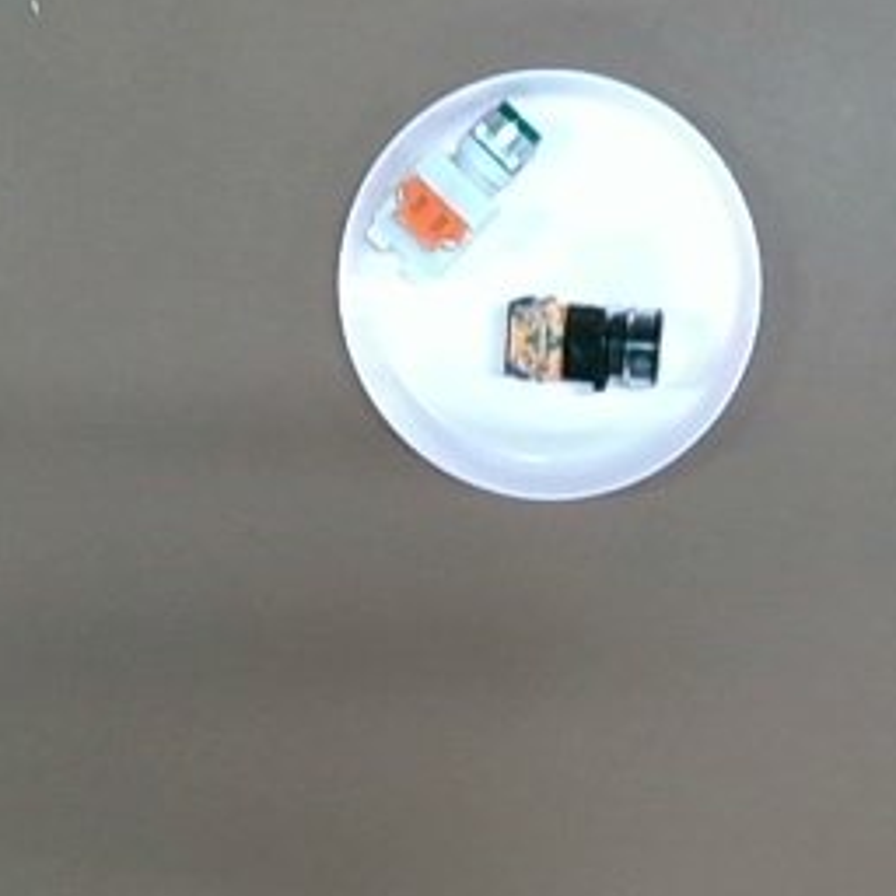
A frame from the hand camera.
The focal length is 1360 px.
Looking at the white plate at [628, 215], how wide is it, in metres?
0.185 m
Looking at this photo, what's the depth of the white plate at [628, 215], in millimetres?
595 mm
